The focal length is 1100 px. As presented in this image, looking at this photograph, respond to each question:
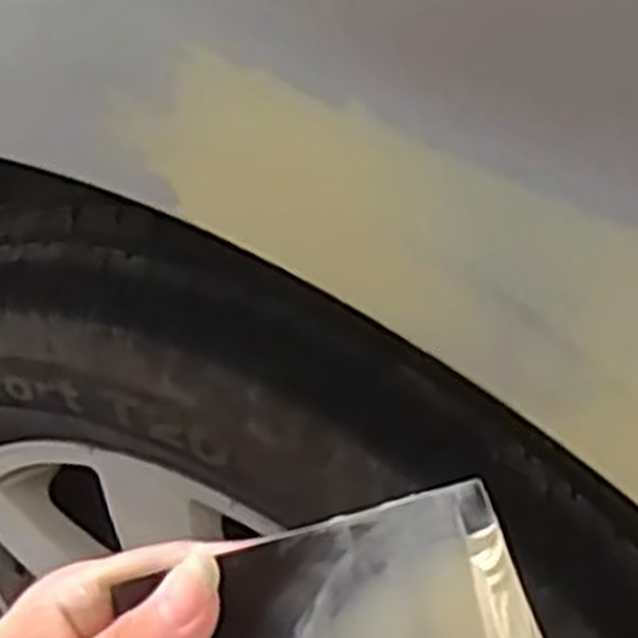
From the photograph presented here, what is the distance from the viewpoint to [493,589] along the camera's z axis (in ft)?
0.838

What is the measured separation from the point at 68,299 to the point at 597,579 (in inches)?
10.03

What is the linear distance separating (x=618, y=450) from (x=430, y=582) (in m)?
0.079

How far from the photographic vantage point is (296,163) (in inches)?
11.78

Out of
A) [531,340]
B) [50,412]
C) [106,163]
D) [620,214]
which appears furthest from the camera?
[50,412]

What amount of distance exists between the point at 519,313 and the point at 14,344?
0.925 feet

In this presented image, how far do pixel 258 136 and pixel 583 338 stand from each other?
0.333 feet

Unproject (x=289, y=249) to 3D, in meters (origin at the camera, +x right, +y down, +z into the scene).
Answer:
(-0.009, -0.020, 0.324)

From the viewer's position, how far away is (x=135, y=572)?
0.294 metres

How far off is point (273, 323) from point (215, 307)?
0.085 ft

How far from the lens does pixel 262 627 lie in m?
0.281

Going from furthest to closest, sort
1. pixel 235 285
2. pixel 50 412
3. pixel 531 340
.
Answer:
pixel 50 412, pixel 235 285, pixel 531 340

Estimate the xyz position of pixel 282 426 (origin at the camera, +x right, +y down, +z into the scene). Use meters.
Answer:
(-0.015, 0.044, 0.449)

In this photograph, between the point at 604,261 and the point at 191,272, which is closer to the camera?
the point at 604,261

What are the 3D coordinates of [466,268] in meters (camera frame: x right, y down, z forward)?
(0.039, -0.014, 0.297)

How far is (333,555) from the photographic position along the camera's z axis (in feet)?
0.890

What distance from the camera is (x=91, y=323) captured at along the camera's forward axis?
1.564 feet

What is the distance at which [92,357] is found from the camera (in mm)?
479

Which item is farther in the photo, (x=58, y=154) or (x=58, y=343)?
(x=58, y=343)

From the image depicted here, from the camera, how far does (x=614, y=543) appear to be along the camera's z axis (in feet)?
1.472

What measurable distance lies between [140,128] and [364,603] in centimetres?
14.9

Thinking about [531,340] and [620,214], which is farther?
[531,340]

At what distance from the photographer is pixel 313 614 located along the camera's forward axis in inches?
10.86
